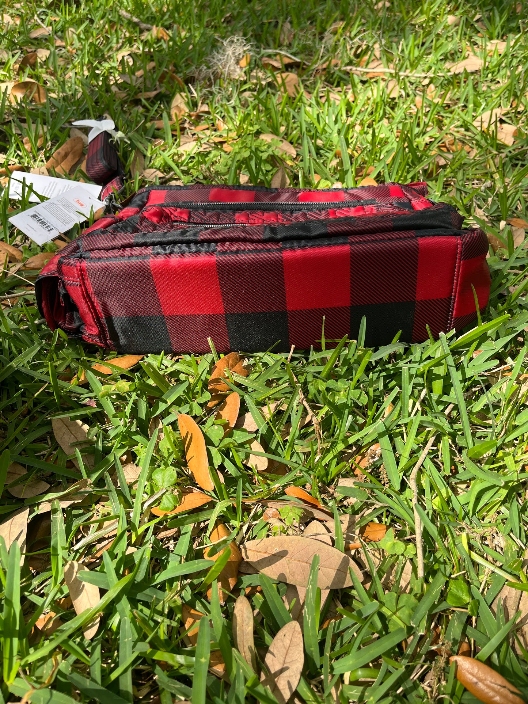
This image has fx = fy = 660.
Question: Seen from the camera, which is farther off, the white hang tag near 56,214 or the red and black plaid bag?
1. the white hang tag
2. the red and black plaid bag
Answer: 1

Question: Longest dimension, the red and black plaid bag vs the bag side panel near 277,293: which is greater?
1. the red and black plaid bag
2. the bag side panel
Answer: 1

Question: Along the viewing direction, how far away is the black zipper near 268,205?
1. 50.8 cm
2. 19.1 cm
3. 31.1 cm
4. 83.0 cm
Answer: 1

